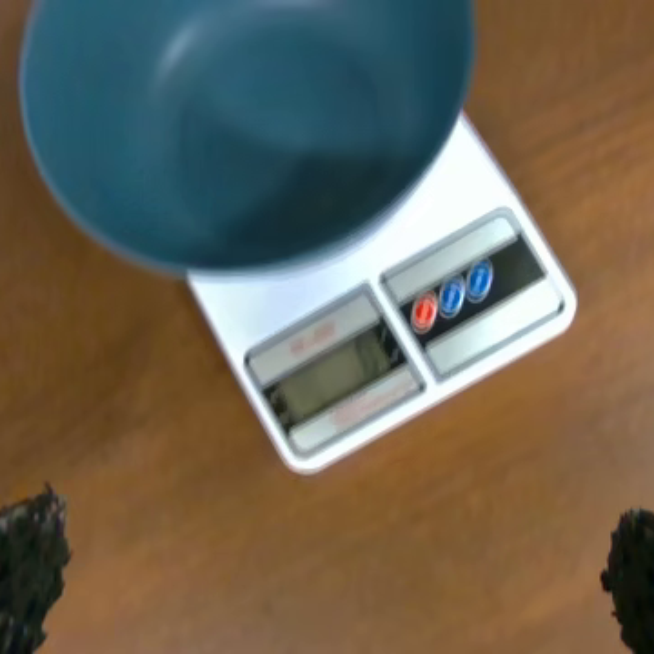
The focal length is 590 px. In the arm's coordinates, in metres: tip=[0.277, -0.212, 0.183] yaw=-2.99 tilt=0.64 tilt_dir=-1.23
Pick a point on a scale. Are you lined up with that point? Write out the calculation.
Scale: at (360, 333)
Going straight down, the gripper lands at: (401, 464)
Offset right in the image ≈ -0.018 m
Offset up in the image ≈ 0.060 m
Image right, in the arm's axes = (cos(yaw), sin(yaw)) = (cos(-2.99), sin(-2.99)) = (-0.989, -0.151)
Image up, in the arm's axes = (-sin(yaw), cos(yaw)) = (0.151, -0.989)
Move = offset right · image right + offset up · image up = -0.018 · (-0.989, -0.151) + 0.060 · (0.151, -0.989) = (0.027, -0.057) m
Target = tip + move = (0.277, -0.212) + (0.027, -0.057) = (0.304, -0.269) m
Length of the move = √(0.027² + (-0.057)²) = 0.063 m
Lined up (within 0.02 m)? 0.063 ≥ 0.02, so no
